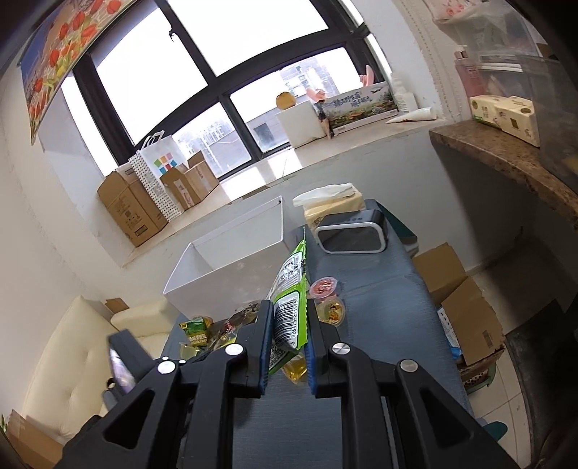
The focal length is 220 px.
Prompt: Depth estimate for the spot at pixel (117, 110), please. Report lengths in cm. Round it.
Response: Approx. 91 cm

Prompt: Estimate the camera's range to the spot at pixel (342, 196). Report lengths in cm. Round it.
Response: Approx. 44 cm

Prompt: I need to know: is the spot at pixel (172, 104) over 140 cm from the camera? Yes or no?
Response: No

Prompt: distance the spot at pixel (342, 196) and the spot at pixel (172, 104)
Report lengths in cm. Round it.
Response: Approx. 115 cm

Prompt: Give the 3D distance separating the spot at pixel (367, 153) and the spot at pixel (117, 110). Report lengths in cm. Round it.
Response: Approx. 150 cm

Prompt: I need to know which of the spot at pixel (197, 110) and the spot at pixel (264, 276) is farther from the camera.
Response: The spot at pixel (197, 110)

Prompt: How far off is the spot at pixel (362, 257) from whoever took this picture? Report lengths in cm. Round it.
Response: Approx. 40 cm

Prompt: Check: the spot at pixel (367, 153) nearer than 100 cm to camera? Yes or no?
Response: Yes

